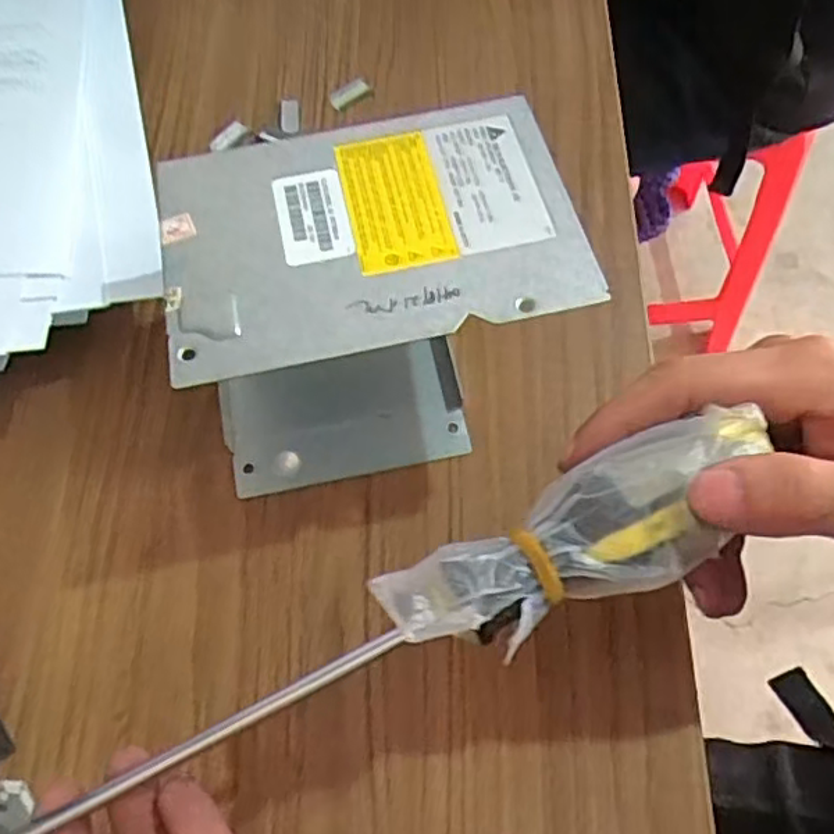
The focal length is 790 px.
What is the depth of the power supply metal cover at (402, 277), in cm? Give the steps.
Opposite edges: (169, 376), (609, 288)
Actual size ≈ 18.3 cm
Apparent size = √((609 − 169)² + (376 − 288)²) = 449 px
Depth = focal length × actual size / apparent size = 790 × 18.3 / 449 = 32.2 cm
